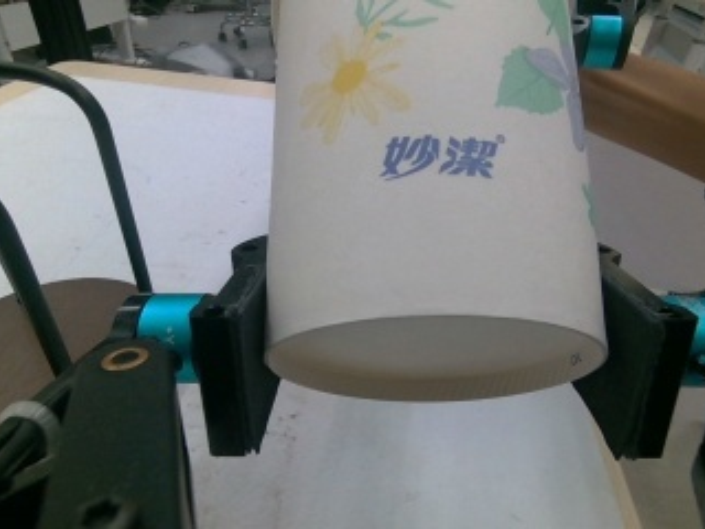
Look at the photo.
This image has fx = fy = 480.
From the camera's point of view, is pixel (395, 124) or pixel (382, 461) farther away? pixel (382, 461)
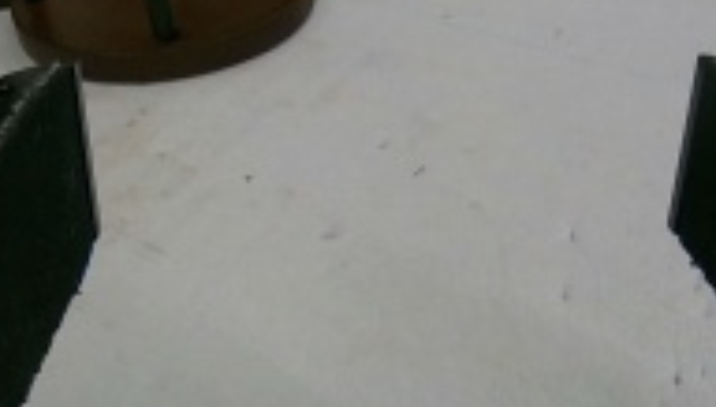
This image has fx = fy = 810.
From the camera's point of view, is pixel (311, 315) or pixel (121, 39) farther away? pixel (121, 39)
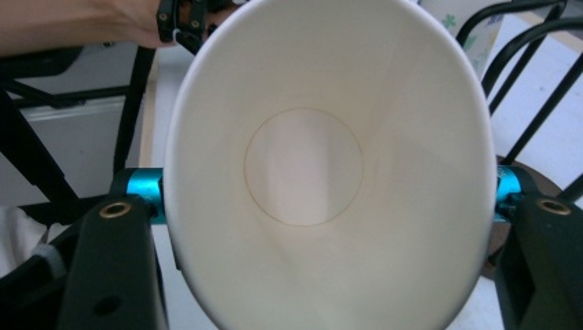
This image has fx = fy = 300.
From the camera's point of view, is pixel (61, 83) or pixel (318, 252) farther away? pixel (61, 83)
